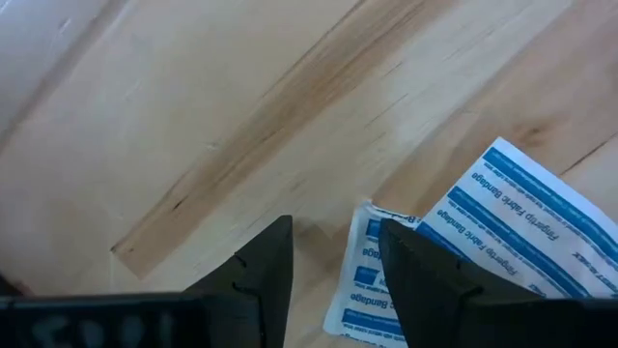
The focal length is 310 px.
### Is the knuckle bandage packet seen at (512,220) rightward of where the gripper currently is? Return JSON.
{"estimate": true}

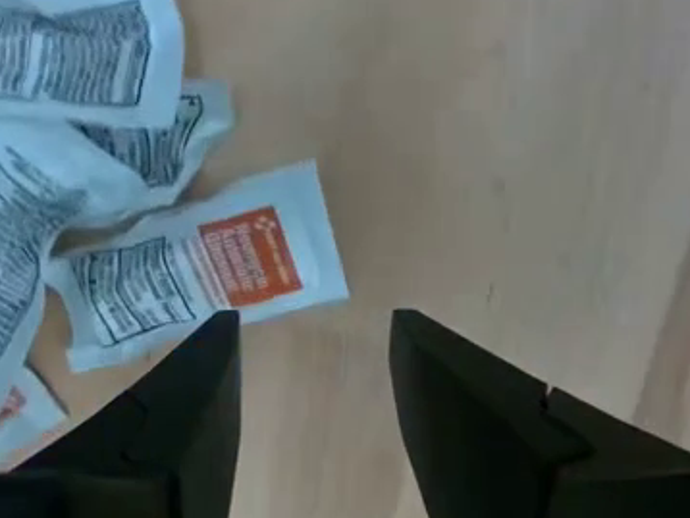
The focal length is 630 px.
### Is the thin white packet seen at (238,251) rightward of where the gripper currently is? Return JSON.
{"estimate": false}

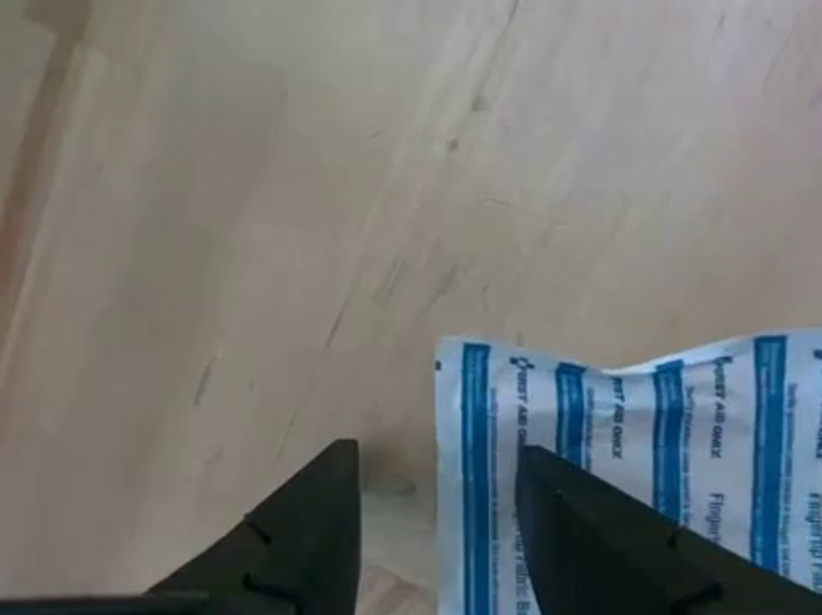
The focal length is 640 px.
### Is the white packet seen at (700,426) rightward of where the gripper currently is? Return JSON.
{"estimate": true}

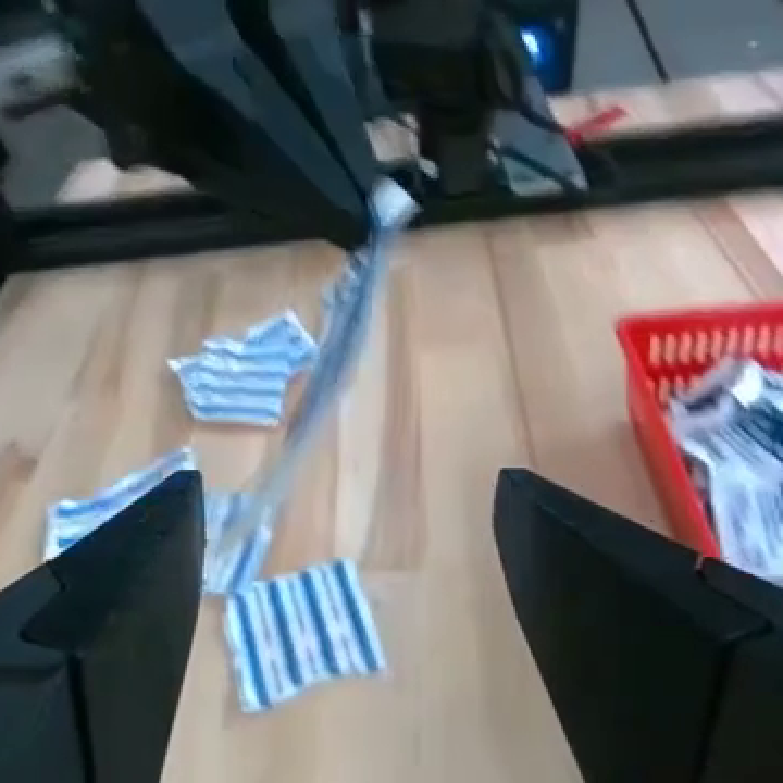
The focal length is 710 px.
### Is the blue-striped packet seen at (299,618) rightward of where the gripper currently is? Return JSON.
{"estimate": false}

